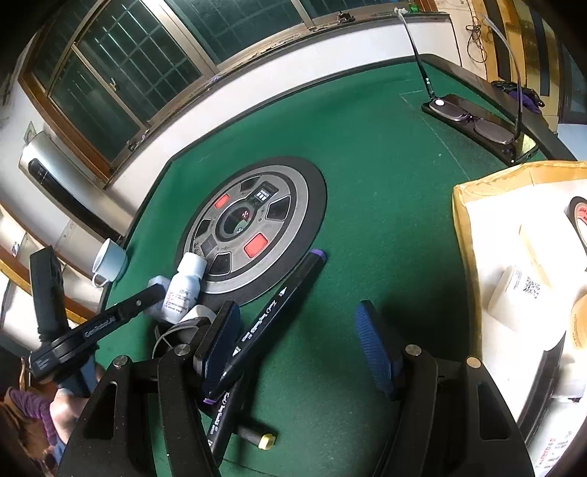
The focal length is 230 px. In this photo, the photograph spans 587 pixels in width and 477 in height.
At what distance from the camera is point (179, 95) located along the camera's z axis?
106.9 cm

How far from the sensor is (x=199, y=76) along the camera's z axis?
39.43 inches

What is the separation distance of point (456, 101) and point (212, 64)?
1.323 meters

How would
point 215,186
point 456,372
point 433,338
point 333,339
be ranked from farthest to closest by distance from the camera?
point 215,186
point 333,339
point 433,338
point 456,372

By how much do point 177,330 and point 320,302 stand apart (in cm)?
11.2

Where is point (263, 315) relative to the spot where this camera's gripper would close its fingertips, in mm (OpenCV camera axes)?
(-23, 11, 24)

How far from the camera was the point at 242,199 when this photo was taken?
29.0cm

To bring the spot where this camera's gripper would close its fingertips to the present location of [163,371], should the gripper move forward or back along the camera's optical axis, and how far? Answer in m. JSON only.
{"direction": "back", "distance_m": 0.070}

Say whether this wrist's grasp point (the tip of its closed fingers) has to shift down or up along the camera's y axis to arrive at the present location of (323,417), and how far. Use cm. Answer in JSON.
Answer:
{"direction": "down", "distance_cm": 7.6}

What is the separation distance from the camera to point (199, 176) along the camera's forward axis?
1.380 ft

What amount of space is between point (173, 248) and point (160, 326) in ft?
0.438

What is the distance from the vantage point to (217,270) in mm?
238

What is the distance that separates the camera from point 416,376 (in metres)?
0.059

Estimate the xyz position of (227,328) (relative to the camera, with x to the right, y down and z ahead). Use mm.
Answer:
(-31, 36, 95)

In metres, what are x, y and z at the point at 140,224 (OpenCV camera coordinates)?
(-0.390, -0.061, 0.474)

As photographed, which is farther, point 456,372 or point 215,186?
point 215,186

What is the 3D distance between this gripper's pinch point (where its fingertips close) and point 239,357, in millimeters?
54

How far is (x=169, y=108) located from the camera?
1.127 m

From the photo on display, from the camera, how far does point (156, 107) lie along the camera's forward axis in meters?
1.144

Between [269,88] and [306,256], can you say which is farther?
[269,88]

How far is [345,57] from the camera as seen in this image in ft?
2.690

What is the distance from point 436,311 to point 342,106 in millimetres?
345

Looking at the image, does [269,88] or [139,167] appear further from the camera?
[139,167]

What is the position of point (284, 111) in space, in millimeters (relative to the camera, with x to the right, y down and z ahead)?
(-21, -291, 416)

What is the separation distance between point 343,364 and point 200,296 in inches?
6.56

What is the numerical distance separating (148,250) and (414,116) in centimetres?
49.6

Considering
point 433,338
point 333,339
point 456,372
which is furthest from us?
point 333,339
